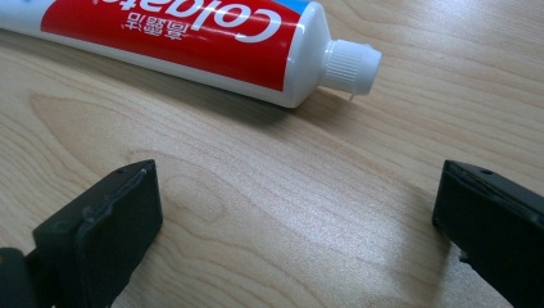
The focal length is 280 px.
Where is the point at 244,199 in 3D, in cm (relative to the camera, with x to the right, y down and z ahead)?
(-1.0, 1.6, 10.1)

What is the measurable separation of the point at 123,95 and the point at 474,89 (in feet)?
0.51

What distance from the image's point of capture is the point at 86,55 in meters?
0.13

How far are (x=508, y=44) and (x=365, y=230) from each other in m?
0.12

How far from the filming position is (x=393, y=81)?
12.4cm

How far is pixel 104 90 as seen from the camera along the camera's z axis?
0.12 meters

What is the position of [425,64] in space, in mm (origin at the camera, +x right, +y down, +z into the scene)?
(72, -42, 128)

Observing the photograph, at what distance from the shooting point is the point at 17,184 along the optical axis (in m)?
0.10

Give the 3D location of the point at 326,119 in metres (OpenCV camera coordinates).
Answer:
(0.023, -0.014, 0.115)

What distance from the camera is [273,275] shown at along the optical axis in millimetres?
90

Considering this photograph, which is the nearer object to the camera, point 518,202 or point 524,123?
point 518,202

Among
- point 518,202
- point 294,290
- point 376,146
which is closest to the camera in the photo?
point 518,202

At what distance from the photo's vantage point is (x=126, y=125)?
0.12 metres

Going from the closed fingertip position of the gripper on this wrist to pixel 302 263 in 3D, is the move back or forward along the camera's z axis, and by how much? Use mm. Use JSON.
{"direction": "back", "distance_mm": 21}

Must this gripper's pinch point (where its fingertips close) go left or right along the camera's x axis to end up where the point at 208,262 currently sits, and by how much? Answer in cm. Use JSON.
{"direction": "left", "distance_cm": 3.0}

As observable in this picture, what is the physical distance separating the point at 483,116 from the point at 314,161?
2.93 inches

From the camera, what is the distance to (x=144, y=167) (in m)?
0.08

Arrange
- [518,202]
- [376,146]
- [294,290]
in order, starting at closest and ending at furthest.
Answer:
1. [518,202]
2. [294,290]
3. [376,146]

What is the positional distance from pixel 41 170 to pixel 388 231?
0.13m

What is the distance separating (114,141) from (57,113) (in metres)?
0.03

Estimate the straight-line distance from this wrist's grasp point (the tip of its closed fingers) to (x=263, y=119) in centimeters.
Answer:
2.6

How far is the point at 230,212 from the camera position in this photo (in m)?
0.10

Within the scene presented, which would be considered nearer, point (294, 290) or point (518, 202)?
point (518, 202)

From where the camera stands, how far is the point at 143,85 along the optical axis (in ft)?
0.41

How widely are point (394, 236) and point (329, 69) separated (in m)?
0.06

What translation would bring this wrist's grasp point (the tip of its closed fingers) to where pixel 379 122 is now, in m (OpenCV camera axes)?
(0.036, -0.021, 0.002)

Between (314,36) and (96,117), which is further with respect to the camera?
(96,117)
